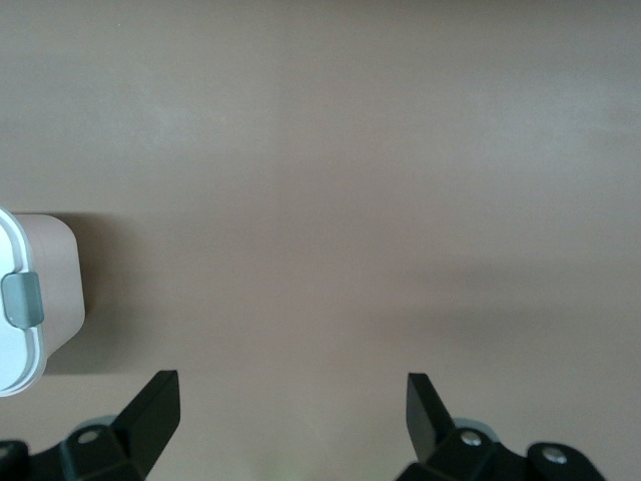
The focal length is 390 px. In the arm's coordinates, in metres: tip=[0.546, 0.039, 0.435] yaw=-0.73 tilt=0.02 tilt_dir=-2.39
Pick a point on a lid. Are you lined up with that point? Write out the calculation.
Lid: at (23, 360)
Spot straight below the gripper: (313, 241)
Error right in the image ≈ -0.338 m
Error up in the image ≈ -0.114 m
Image right, in the arm's axes = (cos(yaw), sin(yaw)) = (cos(-0.73), sin(-0.73)) = (0.745, -0.667)
Image up, in the arm's axes = (-sin(yaw), cos(yaw)) = (0.667, 0.745)
Move = error right * image right + error up * image up = -0.338 * (0.745, -0.667) + (-0.114) * (0.667, 0.745) = (-0.328, 0.141) m
Goal = tip + move = (0.546, 0.039) + (-0.328, 0.141) = (0.218, 0.180) m
Distance to move = sqrt((-0.328)^2 + 0.141^2) = 0.357 m
Lined up (within 0.02 m)? 0.357 >= 0.02, so no
